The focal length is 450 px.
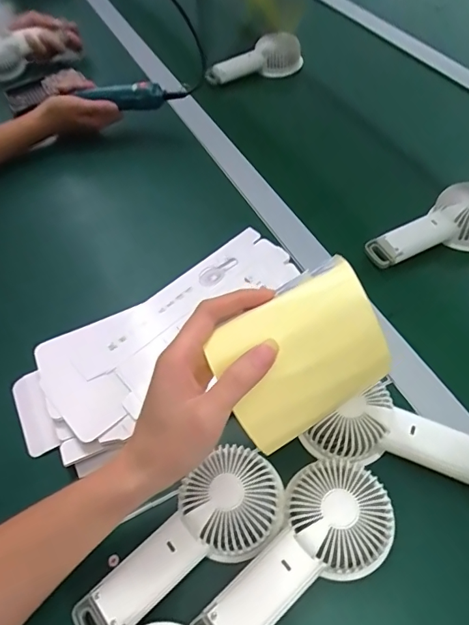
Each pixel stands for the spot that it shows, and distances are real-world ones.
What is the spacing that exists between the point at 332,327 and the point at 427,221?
315 millimetres

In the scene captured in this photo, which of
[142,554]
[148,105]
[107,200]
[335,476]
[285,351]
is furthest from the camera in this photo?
[107,200]

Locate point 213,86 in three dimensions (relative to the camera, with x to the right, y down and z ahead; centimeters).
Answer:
(-3.5, -38.6, 76.9)

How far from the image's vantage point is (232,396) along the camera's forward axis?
0.287 meters

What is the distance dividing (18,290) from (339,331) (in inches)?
26.37

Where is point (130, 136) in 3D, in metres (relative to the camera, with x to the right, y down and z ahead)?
(-0.181, -0.307, 0.786)

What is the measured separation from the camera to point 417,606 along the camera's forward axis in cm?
34.4

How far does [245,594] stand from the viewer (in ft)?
1.090

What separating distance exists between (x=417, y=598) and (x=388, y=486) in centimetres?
8.2

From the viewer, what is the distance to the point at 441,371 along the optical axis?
1.468 feet

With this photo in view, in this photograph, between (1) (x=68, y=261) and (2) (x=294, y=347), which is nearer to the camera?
(2) (x=294, y=347)

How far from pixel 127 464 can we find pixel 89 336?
203mm

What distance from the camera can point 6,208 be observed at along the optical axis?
0.683 meters

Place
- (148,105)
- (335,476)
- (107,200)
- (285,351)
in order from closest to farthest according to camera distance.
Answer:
(285,351) < (335,476) < (148,105) < (107,200)

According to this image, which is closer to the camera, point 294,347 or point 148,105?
point 294,347

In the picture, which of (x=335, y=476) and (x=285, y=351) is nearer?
(x=285, y=351)

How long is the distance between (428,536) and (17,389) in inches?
16.51

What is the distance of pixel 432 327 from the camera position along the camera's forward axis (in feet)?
1.555

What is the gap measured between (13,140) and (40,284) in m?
0.241

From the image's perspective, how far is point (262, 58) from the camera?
755 mm

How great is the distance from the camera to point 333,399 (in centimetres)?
32.6

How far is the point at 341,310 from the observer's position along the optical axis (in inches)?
11.43

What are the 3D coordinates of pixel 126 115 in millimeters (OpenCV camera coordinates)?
(-173, -316, 722)
